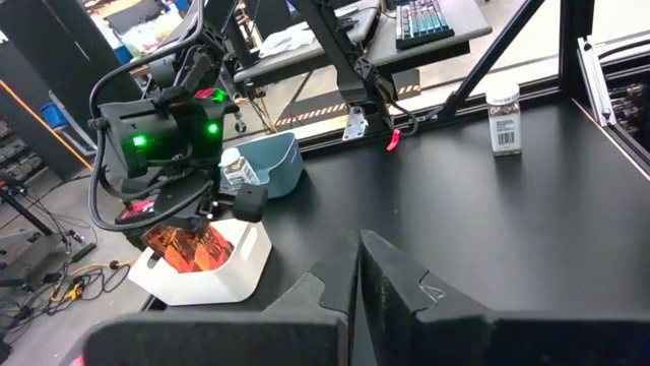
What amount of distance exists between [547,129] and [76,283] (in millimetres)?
3047

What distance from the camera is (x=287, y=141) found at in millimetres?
730

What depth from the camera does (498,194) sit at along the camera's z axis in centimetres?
47.9

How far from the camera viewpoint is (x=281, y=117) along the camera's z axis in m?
3.38

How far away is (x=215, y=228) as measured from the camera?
1.904 feet

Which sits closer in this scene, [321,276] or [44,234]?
[321,276]

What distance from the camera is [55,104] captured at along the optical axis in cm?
330.9

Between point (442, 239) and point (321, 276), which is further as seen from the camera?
point (442, 239)

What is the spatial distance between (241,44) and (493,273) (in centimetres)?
104.3

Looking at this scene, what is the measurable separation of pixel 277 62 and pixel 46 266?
3072mm

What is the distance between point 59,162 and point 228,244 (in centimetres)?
530.3

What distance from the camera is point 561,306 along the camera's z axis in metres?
0.33

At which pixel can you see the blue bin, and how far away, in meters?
(284, 162), 0.648 meters

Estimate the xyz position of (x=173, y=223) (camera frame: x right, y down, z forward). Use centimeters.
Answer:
(-18.0, 4.3, 38.1)

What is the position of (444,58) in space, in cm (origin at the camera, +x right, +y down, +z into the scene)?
(32.9, -36.1, 92.7)

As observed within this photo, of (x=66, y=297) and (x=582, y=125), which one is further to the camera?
(x=66, y=297)

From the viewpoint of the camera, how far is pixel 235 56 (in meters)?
1.13

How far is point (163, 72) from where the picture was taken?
14.42 inches
